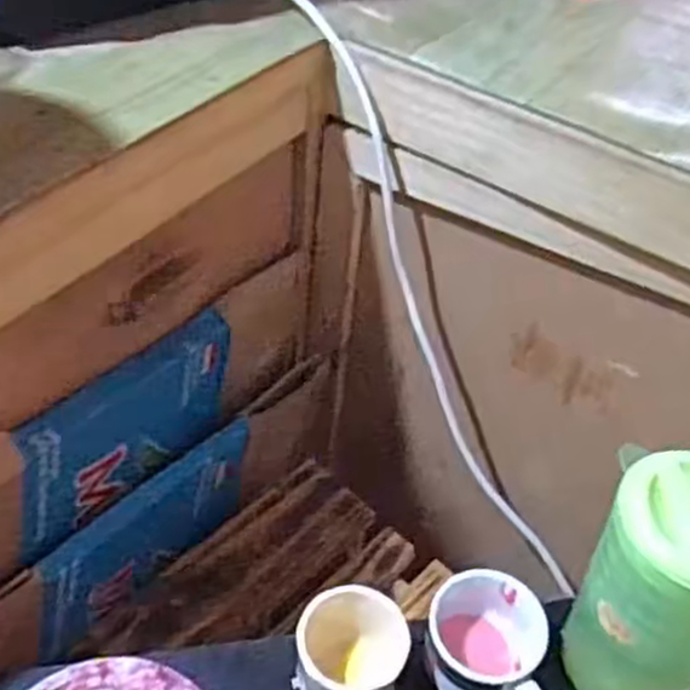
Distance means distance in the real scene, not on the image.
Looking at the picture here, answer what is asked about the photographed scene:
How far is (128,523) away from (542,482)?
17.44 inches

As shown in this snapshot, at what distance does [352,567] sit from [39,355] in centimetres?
37.9

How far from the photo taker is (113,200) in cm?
69.3

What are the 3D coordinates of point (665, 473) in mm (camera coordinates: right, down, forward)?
(216, 87, 596)

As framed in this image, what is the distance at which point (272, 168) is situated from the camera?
88.5cm

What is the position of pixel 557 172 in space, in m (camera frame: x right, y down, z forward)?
(0.192, -0.156, 0.787)

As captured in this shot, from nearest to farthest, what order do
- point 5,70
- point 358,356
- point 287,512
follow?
point 5,70
point 287,512
point 358,356

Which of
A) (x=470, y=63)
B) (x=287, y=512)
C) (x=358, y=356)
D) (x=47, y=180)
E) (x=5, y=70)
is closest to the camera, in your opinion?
(x=47, y=180)

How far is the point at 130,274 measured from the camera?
2.479ft

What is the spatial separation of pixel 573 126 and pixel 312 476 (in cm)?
44.6

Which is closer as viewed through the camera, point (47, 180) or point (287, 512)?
point (47, 180)

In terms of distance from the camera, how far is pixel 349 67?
836 millimetres

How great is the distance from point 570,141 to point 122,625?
0.579m

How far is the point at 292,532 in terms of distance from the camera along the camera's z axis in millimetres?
904

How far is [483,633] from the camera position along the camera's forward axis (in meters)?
0.717

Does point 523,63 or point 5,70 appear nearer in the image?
point 5,70

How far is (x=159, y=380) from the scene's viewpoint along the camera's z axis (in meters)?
0.819

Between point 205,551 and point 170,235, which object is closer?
point 170,235

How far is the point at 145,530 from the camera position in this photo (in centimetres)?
83.2

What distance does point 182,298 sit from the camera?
828 mm

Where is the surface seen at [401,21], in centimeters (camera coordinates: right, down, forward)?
(5.5, -31.6, 85.2)

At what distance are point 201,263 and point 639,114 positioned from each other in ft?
1.395

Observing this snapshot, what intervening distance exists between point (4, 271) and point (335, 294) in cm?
44.8
